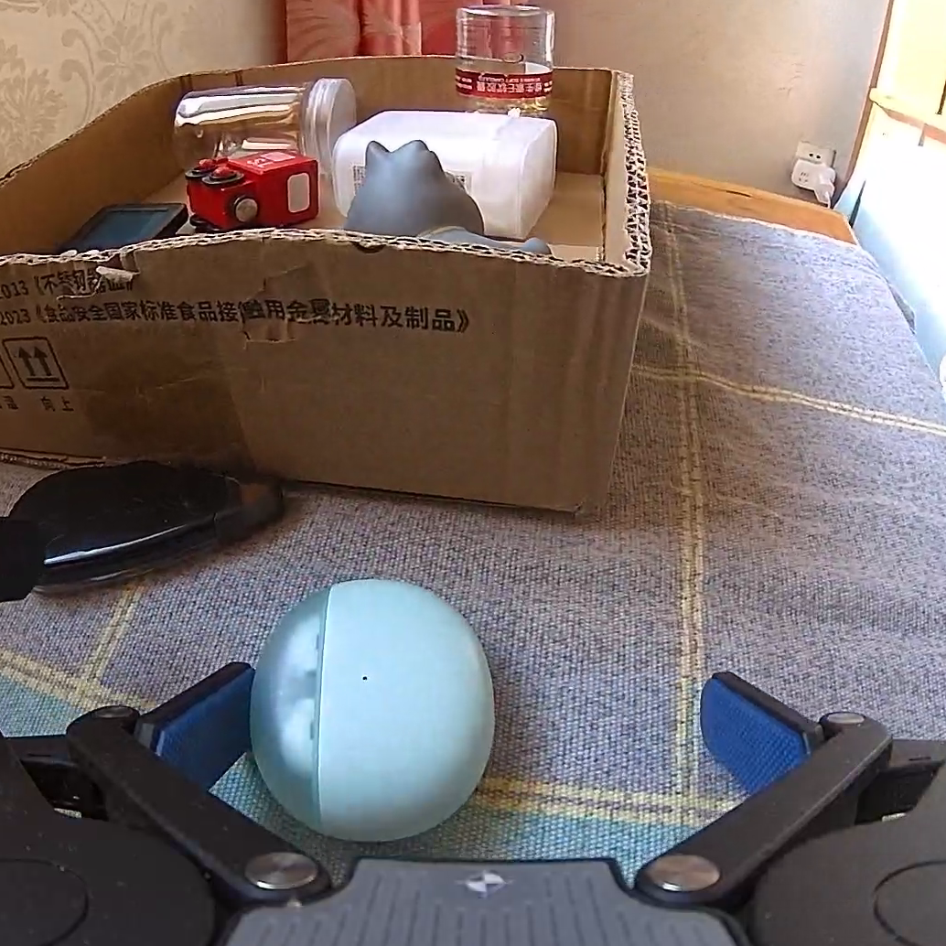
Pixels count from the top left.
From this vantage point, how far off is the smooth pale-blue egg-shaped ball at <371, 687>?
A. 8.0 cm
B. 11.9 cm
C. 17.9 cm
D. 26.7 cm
B. 11.9 cm
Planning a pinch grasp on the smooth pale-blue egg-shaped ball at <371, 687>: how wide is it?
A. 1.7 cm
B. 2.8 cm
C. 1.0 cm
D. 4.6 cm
D. 4.6 cm
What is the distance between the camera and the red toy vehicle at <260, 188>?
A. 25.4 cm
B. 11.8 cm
A. 25.4 cm
